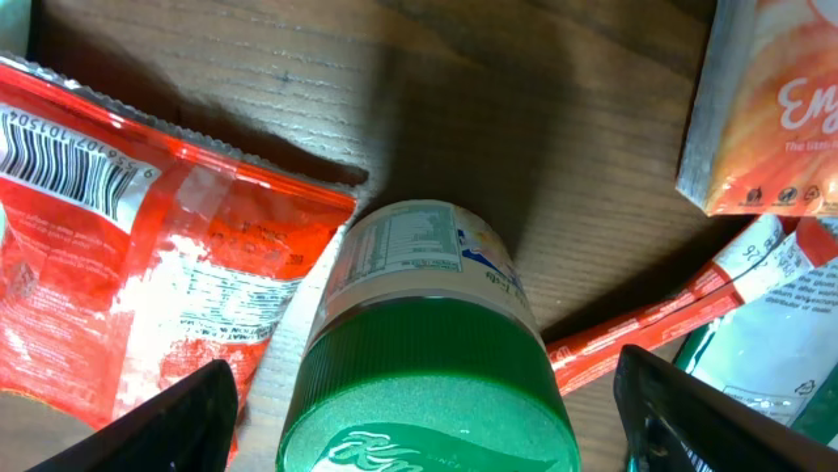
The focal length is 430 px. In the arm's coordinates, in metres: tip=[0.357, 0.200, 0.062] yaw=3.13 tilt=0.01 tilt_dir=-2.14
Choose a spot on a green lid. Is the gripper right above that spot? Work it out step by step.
Green lid: pixel (426, 392)
Going straight down, the gripper lands at: (414, 390)
Offset right in the image ≈ 0.002 m
Offset up in the image ≈ 0.011 m
Image right, in the arm's axes = (cos(yaw), sin(yaw)) = (cos(3.13), sin(3.13)) = (-1.000, 0.012)
Image up, in the arm's axes = (-sin(yaw), cos(yaw)) = (-0.012, -1.000)
Move = offset right × image right + offset up × image up = 0.002 × (-1.000, 0.012) + 0.011 × (-0.012, -1.000) = (-0.002, -0.011) m
New position = tip + move = (0.357, 0.200) + (-0.002, -0.011) = (0.355, 0.189) m
Distance to move = √((-0.002)² + (-0.011)²) = 0.011 m
Lined up (within 0.02 m)? 0.011 < 0.02, so yes
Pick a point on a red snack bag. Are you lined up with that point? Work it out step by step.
Red snack bag: pixel (166, 236)
Going straight down, the gripper lands at: (414, 390)
Offset right in the image ≈ -0.072 m
Offset up in the image ≈ 0.019 m
Image right, in the arm's axes = (cos(yaw), sin(yaw)) = (cos(3.13), sin(3.13)) = (-1.000, 0.012)
Image up, in the arm's axes = (-sin(yaw), cos(yaw)) = (-0.012, -1.000)
Move = offset right × image right + offset up × image up = -0.072 × (-1.000, 0.012) + 0.019 × (-0.012, -1.000) = (0.072, -0.020) m
New position = tip + move = (0.357, 0.200) + (0.072, -0.020) = (0.429, 0.180) m
Distance to move = √(0.072² + (-0.020)²) = 0.075 m
Lined up (within 0.02 m)? 0.075 ≥ 0.02, so no
